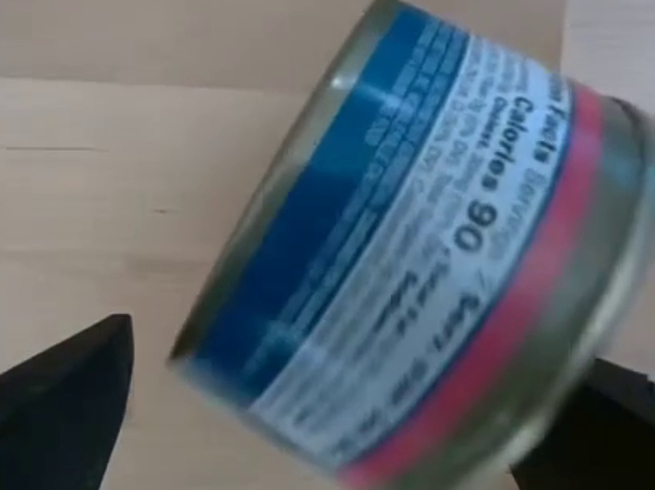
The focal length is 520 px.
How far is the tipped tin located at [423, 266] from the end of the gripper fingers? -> Distance is 0.051 m.
